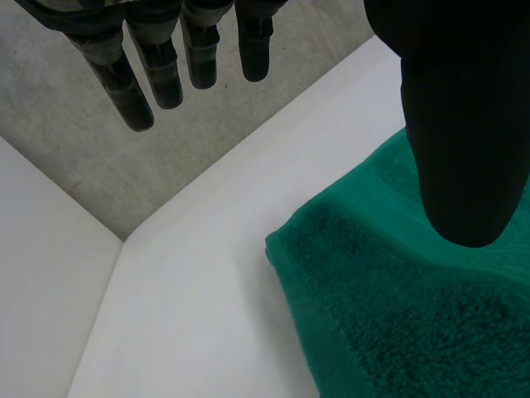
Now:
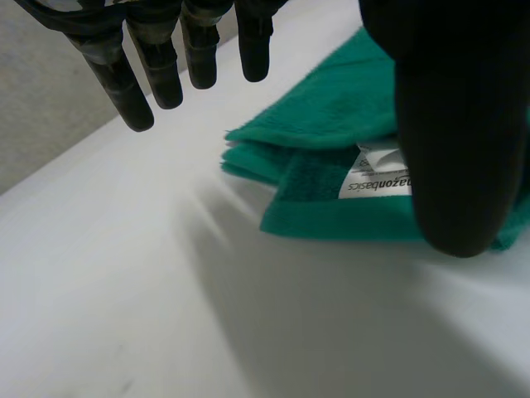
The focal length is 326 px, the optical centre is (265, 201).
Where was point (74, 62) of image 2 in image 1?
[225, 77]
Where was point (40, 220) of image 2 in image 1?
[220, 226]
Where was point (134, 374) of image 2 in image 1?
out of view
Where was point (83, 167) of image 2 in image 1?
[246, 174]
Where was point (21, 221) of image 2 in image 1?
[195, 228]
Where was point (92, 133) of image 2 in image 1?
[238, 144]
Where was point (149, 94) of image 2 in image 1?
[291, 101]
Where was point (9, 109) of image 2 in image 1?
[171, 126]
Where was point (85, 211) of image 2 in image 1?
[276, 214]
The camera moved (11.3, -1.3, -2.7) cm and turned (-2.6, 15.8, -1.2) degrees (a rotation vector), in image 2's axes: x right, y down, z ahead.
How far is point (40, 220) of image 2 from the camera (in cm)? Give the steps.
Match in image 1: (220, 226)
Lens distortion: small
With the camera's turn undone = (220, 226) rotated by (2.6, -15.8, 1.2) degrees = (122, 210)
Shift in x = 122 − 40 = 82 px
Pixels from centre = 122 − 265 = -143 px
Depth = (focal length × move right − pixels from centre × move ahead) / shift = (326 × 11.3 − (-143) × (-2.7)) / 82 = (3683.8 − 386.1) / 82 = 3297.7 / 82 = 40.2 cm
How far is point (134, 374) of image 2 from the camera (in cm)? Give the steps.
Match in image 1: out of view, so can't triangulate
Estimated depth ≈ 15.9 cm
